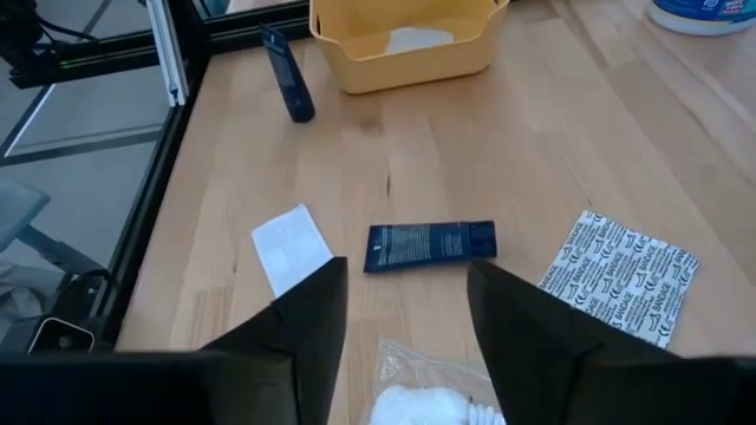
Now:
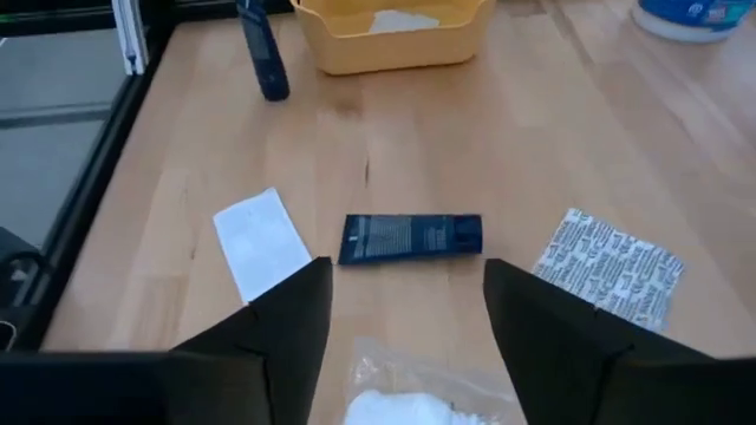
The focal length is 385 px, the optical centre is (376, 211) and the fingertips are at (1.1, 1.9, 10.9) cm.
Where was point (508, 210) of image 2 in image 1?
[524, 215]
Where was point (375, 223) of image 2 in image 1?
[396, 233]
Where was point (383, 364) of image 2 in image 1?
[406, 362]
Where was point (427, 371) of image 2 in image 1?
[446, 368]
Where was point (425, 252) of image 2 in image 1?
[443, 257]
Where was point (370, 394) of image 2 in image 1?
[395, 390]
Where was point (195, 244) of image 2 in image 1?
[236, 259]
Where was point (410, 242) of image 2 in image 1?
[429, 249]
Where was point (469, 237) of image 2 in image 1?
[483, 243]
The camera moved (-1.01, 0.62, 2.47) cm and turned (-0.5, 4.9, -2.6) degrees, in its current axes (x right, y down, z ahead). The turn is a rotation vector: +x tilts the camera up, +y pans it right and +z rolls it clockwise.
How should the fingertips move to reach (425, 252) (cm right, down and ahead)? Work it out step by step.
In image 1: (443, 257)
Lens distortion: small
Corrected for the turn = (443, 257) rotated by (0.5, -4.9, 2.6) degrees = (407, 255)
Parallax in x = 407 - 425 = -18 px
Pixels from centre = 407 - 376 = 31 px
Depth = (focal length × move right - pixels from centre × move ahead) / parallax = (385 × (-1.01) - 31 × 2.47) / (-18) = (-388.85 - 76.57) / (-18) = -465.42 / (-18) = 25.9 cm
Right of the camera = (x - centre x) × depth / focal length = (425 - 376) × 25.9 / 385 = 3.3 cm
Down from the camera = (y - centre y) × depth / focal length = (252 - 211) × 25.9 / 385 = 2.8 cm
From the fingertips = (right, down, depth) - fingertips = (3.3, 2.8, 25.9) - (1.1, 1.9, 10.9) = (2.2, 0.9, 15.0) cm
Is that point where the fingertips would close? no
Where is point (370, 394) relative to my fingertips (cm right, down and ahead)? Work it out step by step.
In image 1: (395, 390)
Lens distortion: small
Corrected for the turn = (395, 390) rotated by (0.5, -4.9, 2.6) degrees = (354, 386)
Parallax in x = 354 - 370 = -16 px
Pixels from centre = 354 - 376 = -22 px
Depth = (focal length × move right - pixels from centre × move ahead) / parallax = (385 × (-1.01) - (-22) × 2.47) / (-16) = (-388.85 - (-54.34)) / (-16) = -334.51 / (-16) = 20.9 cm
Right of the camera ≈ -0.3 cm
Down from the camera ≈ 10.1 cm
From the fingertips = (right, down, depth) - fingertips = (-0.3, 10.1, 20.9) - (1.1, 1.9, 10.9) = (-1.4, 8.2, 10.0) cm
Is that point where the fingertips would close? no
